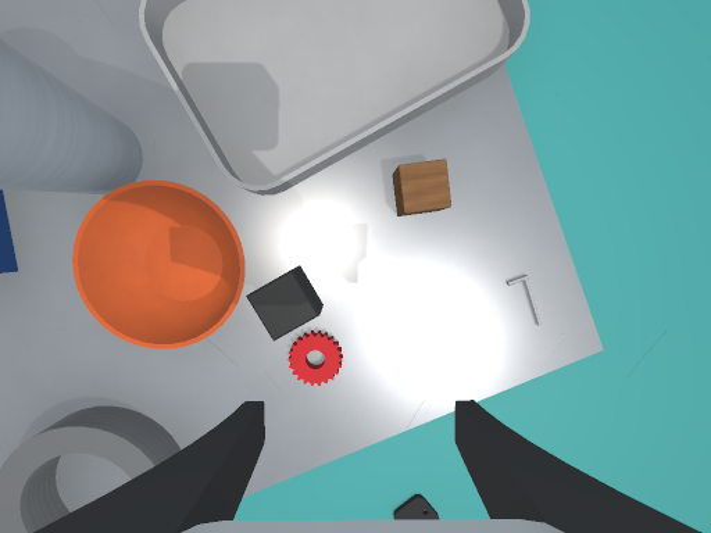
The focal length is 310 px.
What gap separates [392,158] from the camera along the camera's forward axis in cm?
20.7

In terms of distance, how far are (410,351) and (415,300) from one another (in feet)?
0.121

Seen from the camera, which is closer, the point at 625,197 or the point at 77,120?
the point at 77,120

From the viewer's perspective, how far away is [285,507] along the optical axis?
0.753 feet

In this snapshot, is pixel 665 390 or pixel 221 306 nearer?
pixel 221 306

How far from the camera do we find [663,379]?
0.228 metres

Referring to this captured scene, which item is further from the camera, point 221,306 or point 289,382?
point 289,382

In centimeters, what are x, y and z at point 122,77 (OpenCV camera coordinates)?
(-14.8, -12.1, 19.8)

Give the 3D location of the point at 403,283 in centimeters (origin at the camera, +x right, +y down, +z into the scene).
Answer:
(3.3, 1.2, 21.4)

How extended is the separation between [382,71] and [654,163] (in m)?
0.197

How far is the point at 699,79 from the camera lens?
210 millimetres

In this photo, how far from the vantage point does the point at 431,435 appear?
227mm

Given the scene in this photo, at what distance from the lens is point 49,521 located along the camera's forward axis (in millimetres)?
210

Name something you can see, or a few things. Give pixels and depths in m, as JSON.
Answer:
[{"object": "cup", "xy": [59, 135], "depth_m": 0.138}, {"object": "tray", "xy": [320, 72], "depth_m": 0.198}, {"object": "cube", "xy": [421, 188], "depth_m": 0.181}, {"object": "hex key", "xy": [529, 296], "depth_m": 0.214}, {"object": "bowl", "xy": [159, 264], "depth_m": 0.205}, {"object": "gear", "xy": [313, 369], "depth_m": 0.210}]

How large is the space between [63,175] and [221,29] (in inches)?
4.99

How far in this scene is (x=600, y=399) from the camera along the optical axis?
0.228m

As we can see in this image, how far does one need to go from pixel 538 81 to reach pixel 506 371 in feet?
0.656

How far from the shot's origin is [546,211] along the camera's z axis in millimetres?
212
